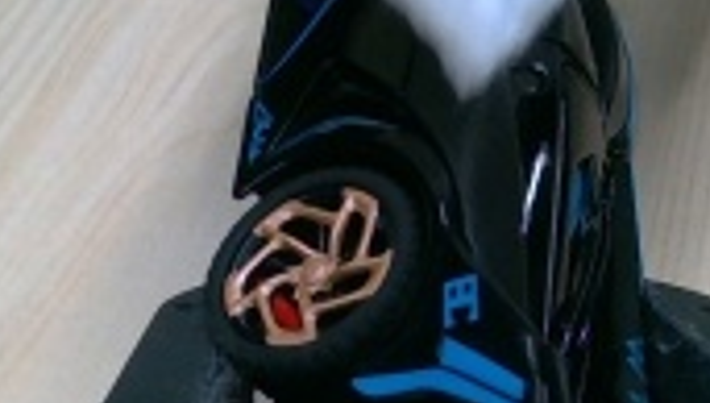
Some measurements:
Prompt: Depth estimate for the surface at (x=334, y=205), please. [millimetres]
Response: around 83 millimetres

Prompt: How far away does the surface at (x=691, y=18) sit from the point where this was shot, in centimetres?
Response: around 18.3 centimetres

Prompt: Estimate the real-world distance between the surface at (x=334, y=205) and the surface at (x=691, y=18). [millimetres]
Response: around 127 millimetres

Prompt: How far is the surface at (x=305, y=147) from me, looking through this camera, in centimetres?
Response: around 8.9 centimetres

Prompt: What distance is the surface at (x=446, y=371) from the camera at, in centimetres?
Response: around 7.7 centimetres

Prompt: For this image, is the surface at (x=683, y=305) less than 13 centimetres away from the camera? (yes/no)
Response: yes

